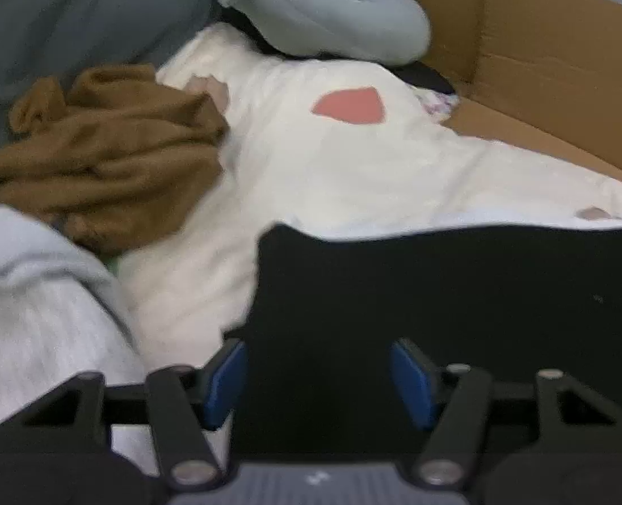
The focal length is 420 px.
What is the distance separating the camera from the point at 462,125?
52.6cm

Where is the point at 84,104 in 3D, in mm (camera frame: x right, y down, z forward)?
(-222, -146, 351)

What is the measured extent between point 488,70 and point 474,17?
0.274 feet

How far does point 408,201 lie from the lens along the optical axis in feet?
1.104

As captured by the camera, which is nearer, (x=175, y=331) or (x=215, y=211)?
(x=175, y=331)

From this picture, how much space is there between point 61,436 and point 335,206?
0.917ft

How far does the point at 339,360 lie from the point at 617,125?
523mm

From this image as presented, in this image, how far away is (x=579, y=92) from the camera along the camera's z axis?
1.527 feet

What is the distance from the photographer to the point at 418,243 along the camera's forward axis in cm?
27.9

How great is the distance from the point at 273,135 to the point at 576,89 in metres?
0.432

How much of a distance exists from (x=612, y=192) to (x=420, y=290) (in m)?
0.301

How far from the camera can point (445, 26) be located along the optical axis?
1.758 feet

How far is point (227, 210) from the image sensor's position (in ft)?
1.030

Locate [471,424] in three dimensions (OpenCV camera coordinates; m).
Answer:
(0.031, 0.034, 0.073)

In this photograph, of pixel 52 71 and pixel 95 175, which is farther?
pixel 52 71

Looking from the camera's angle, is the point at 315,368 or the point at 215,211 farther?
the point at 215,211

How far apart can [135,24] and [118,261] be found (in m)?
0.284

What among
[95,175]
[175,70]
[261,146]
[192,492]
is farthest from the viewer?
[175,70]

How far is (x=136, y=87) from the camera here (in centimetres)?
36.9

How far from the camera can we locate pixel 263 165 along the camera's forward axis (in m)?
0.348

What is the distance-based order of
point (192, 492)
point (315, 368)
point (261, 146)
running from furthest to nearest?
point (261, 146) → point (315, 368) → point (192, 492)

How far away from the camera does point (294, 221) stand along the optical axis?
31.4cm

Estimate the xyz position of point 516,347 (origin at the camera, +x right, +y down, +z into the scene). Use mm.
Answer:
(117, 54, 215)
